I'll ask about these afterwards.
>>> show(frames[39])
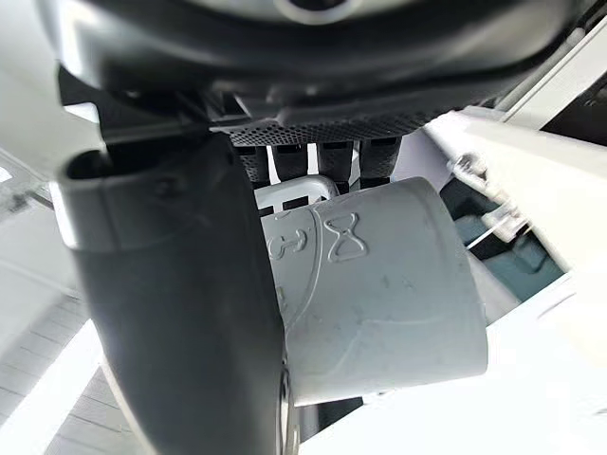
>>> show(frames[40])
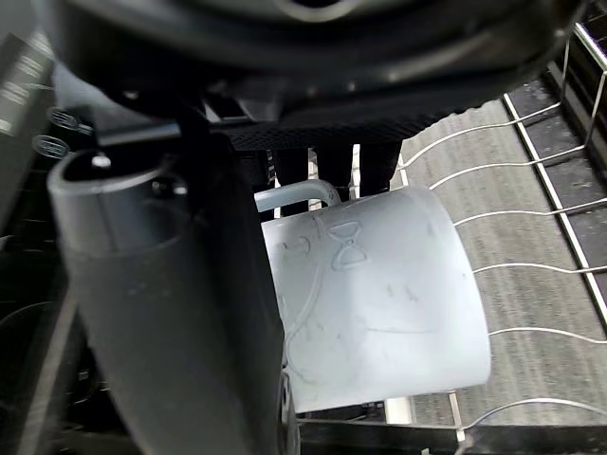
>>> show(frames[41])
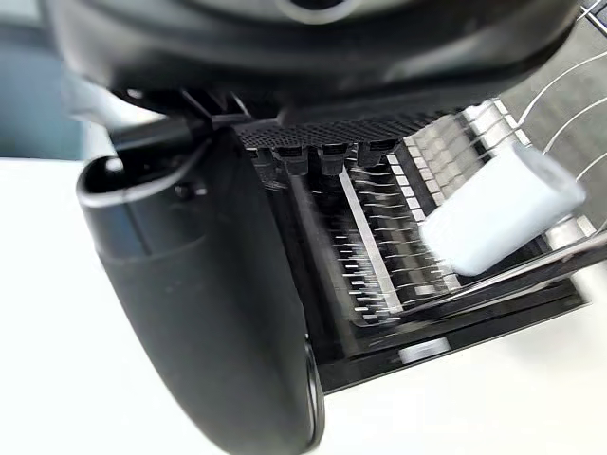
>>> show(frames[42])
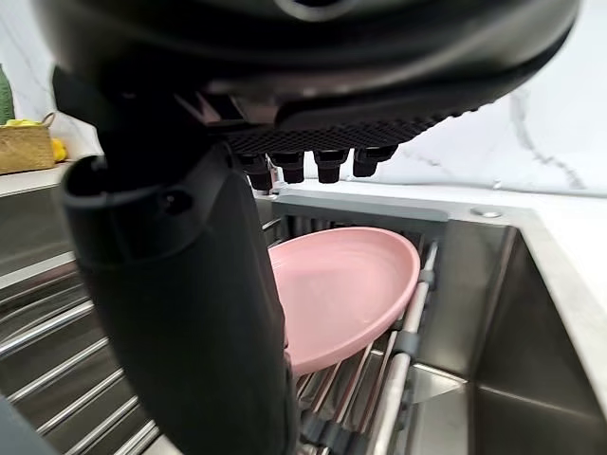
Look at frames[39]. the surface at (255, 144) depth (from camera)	9.9 cm
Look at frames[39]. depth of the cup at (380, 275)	8.4 cm
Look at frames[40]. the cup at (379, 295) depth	8.6 cm
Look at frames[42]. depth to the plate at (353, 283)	26.3 cm
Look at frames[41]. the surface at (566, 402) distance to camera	35.5 cm
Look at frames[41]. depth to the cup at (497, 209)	26.0 cm
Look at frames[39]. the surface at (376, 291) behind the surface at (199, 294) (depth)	3.1 cm
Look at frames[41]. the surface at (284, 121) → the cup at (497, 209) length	26.4 cm
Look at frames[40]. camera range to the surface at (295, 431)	8.6 cm
